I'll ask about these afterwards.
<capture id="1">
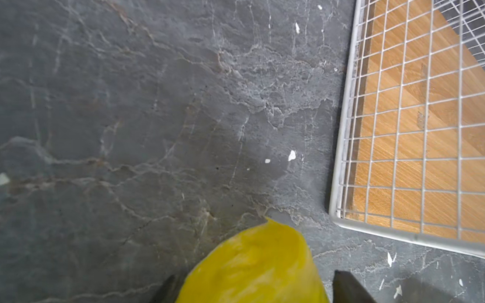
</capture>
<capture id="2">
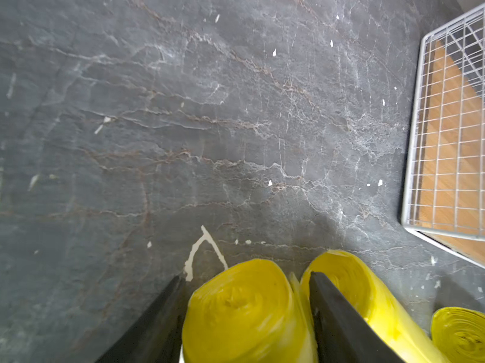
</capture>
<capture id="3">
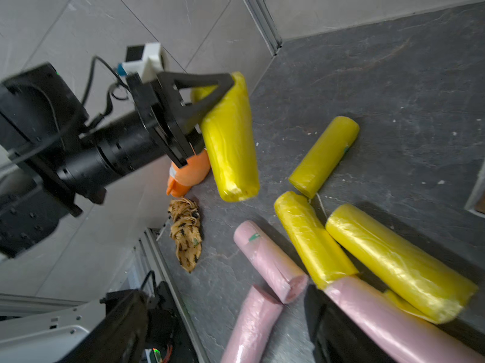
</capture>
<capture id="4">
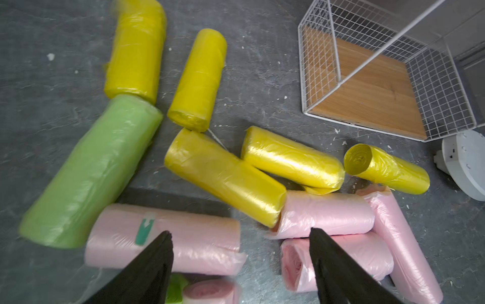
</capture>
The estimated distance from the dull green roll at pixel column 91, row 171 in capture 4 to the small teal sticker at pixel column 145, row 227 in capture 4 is 2.7 inches.
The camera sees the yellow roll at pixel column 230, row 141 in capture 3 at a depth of 7.8 inches.
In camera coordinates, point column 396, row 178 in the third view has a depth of 12.1 inches.
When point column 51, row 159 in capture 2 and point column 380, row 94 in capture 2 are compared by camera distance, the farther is point column 380, row 94 in capture 2.
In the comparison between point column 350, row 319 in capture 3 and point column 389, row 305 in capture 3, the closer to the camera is point column 350, row 319 in capture 3.
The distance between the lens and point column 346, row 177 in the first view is 5.4 inches.
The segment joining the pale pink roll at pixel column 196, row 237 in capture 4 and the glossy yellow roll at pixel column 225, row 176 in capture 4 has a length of 2.4 inches.
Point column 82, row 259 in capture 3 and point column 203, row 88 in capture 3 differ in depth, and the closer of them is point column 203, row 88 in capture 3.
